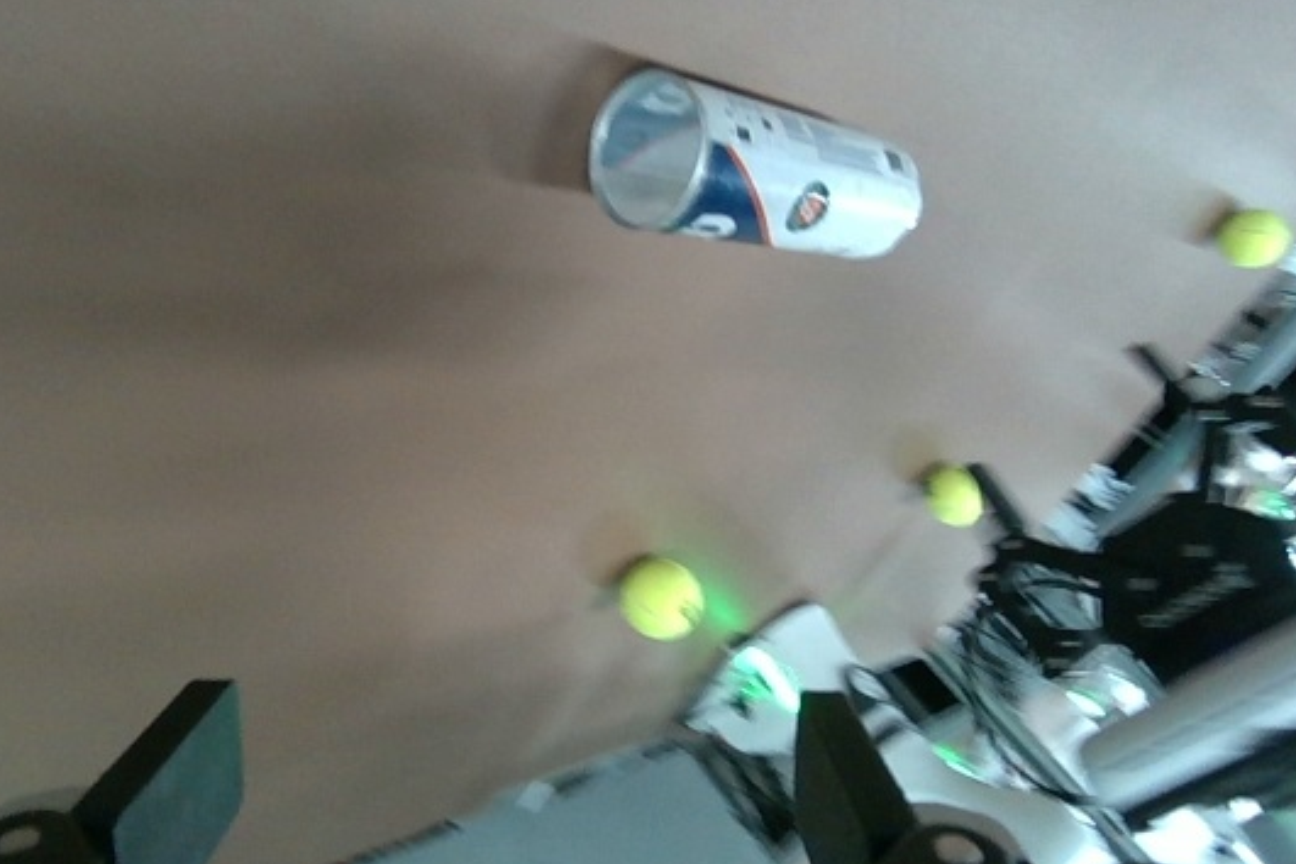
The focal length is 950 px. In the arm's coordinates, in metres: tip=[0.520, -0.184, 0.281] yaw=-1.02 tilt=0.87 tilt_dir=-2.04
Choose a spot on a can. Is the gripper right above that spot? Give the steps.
Can: at (767, 191)
Going straight down, the gripper lands at: (113, 72)
Gap right in the image ≈ 0.261 m
Gap up in the image ≈ -0.109 m
Image right, in the arm's axes = (cos(yaw), sin(yaw)) = (cos(-1.02), sin(-1.02)) = (0.523, -0.852)
Image up, in the arm's axes = (-sin(yaw), cos(yaw)) = (0.852, 0.523)
Move = gap right × image right + gap up × image up = 0.261 × (0.523, -0.852) + (-0.109) × (0.852, 0.523) = (0.044, -0.279) m
Target = tip + move = (0.520, -0.184) + (0.044, -0.279) = (0.564, -0.463) m
Distance to move = √(0.044² + (-0.279)²) = 0.282 m
Lined up (within 0.02 m)? 0.282 ≥ 0.02, so no
